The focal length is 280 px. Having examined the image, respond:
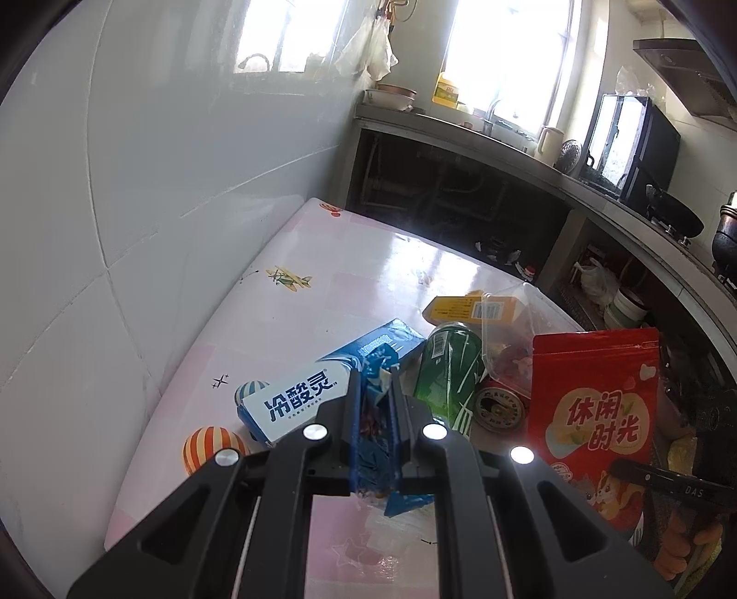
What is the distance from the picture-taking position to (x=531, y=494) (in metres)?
0.048

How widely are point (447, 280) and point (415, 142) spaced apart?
34.82 inches

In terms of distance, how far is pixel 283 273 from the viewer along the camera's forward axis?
0.396 meters

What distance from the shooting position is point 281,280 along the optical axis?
0.382 meters

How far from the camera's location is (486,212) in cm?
135.9

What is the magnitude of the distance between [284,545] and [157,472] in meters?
0.208

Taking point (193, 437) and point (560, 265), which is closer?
point (193, 437)

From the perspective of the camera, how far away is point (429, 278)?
47.9 cm

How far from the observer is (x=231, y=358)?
0.263 metres

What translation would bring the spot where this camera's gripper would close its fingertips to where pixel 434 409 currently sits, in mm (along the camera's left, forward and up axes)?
(-50, 71, -42)

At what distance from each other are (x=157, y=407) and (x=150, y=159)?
21.9cm

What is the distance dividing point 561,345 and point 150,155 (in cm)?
37.0

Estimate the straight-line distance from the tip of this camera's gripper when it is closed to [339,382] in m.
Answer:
0.112

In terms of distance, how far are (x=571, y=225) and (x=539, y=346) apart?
1059 millimetres

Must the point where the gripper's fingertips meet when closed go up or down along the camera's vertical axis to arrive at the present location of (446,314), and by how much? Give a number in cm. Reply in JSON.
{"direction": "up", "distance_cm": 2.8}

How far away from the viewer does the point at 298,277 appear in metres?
0.396

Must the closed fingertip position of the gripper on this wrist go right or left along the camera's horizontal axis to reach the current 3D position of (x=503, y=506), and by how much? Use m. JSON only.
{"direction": "right", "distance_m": 0.036}

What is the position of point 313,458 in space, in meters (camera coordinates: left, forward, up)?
(0.015, 0.070, -0.041)

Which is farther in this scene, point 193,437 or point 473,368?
point 473,368

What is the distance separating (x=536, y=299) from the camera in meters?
0.239

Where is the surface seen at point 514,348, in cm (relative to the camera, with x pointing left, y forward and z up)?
(-12.8, 22.3, -3.5)

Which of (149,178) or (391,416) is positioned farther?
(149,178)

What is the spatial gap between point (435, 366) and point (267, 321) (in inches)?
7.70

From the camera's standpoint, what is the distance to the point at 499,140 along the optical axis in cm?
124.8

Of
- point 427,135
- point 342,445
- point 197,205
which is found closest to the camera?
point 342,445

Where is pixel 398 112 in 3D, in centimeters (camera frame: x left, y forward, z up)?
(-11.6, 90.7, 76.4)

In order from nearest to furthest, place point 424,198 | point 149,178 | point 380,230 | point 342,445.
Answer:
1. point 342,445
2. point 149,178
3. point 380,230
4. point 424,198
